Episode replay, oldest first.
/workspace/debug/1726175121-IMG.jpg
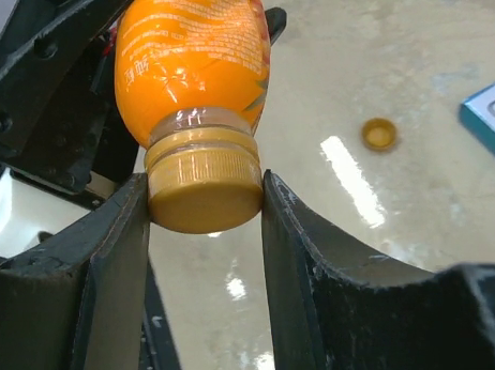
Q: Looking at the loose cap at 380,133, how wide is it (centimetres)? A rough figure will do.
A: 4 centimeters
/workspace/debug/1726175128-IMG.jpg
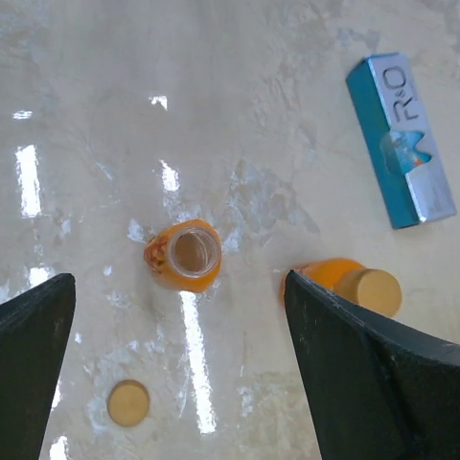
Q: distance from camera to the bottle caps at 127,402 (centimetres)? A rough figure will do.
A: 35 centimeters
